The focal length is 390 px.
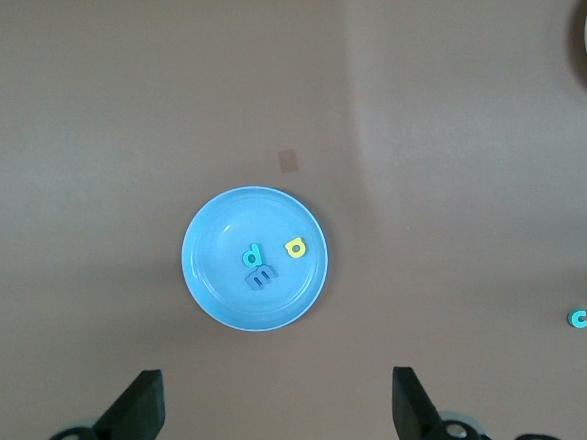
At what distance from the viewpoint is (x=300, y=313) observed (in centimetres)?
52.6

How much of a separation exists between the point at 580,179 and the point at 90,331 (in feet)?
2.386

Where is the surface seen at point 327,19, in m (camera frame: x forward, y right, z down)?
(0.524, 0.046, -0.270)

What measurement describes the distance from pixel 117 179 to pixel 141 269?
0.132m

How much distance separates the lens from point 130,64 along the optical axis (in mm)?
543

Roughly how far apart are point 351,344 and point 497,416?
0.238 metres

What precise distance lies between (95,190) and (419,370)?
1.736 feet

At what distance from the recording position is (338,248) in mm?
541

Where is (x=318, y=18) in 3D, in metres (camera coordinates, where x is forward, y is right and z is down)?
(0.525, 0.034, -0.271)

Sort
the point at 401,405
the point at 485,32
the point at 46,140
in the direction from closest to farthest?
the point at 401,405 < the point at 485,32 < the point at 46,140

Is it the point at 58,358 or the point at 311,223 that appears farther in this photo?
the point at 58,358

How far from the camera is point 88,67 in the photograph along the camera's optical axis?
546mm

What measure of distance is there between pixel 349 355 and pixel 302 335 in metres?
0.073

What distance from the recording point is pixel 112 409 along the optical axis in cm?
11.9

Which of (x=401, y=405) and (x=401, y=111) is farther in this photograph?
(x=401, y=111)

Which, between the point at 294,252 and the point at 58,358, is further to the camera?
the point at 58,358

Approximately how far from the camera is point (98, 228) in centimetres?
55.9

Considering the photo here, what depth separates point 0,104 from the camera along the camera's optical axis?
0.556 m

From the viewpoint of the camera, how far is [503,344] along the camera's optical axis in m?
0.536

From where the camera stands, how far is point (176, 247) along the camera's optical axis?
0.554 metres

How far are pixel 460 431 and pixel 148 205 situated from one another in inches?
20.58

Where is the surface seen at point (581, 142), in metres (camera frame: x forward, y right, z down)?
(0.515, 0.392, -0.106)

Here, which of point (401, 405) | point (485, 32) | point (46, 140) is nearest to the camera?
point (401, 405)
